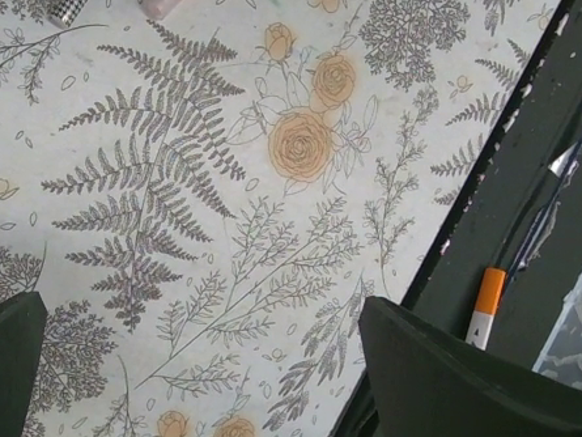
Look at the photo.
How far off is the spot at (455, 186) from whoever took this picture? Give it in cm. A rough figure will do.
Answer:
37 centimeters.
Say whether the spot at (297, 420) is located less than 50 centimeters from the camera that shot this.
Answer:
Yes.
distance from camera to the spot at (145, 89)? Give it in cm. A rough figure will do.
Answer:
28 centimeters.
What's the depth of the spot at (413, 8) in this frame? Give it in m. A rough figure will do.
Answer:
0.34 meters.
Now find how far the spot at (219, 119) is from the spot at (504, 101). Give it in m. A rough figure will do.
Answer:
0.19 meters.
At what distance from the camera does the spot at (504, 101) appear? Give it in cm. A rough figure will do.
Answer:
38 centimeters.
